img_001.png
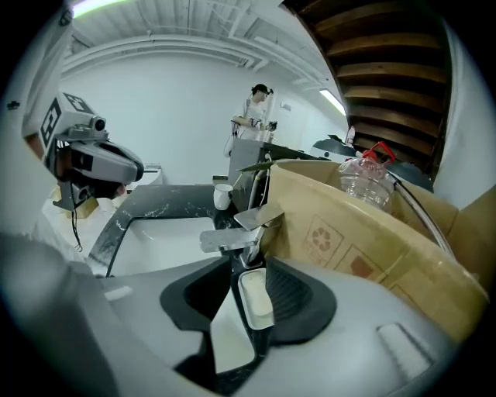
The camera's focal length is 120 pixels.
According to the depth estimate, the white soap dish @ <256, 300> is nineteen centimetres from the camera.
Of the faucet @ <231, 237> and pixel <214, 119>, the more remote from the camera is pixel <214, 119>.
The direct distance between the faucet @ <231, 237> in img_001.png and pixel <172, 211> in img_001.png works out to thirty-two centimetres.
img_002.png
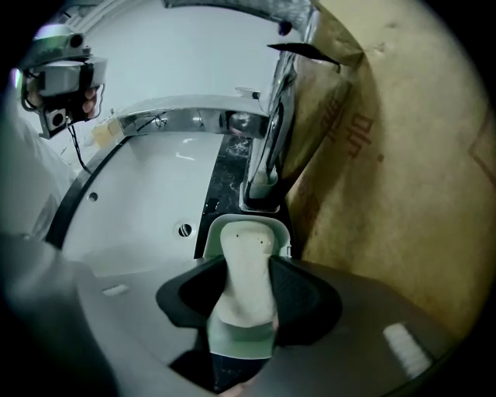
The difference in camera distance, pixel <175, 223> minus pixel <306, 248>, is seventeen centimetres.
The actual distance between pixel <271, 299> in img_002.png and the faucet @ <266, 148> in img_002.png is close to twelve centimetres.
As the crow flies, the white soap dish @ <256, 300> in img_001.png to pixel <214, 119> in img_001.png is two hundred thirty-four centimetres.
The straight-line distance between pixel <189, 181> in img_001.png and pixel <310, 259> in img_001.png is two hundred forty-three centimetres.
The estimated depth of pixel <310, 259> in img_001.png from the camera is fifteen centimetres.
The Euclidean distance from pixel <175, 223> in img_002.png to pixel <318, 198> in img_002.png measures thirty-one centimetres.
